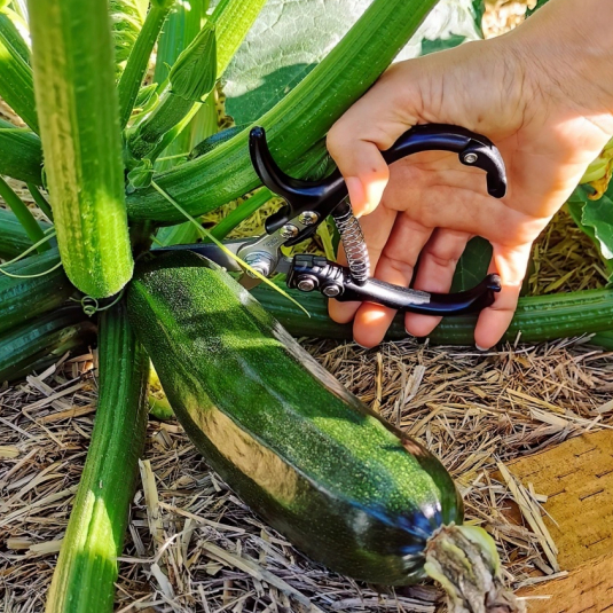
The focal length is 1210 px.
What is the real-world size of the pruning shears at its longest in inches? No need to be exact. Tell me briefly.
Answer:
About 7 inches.
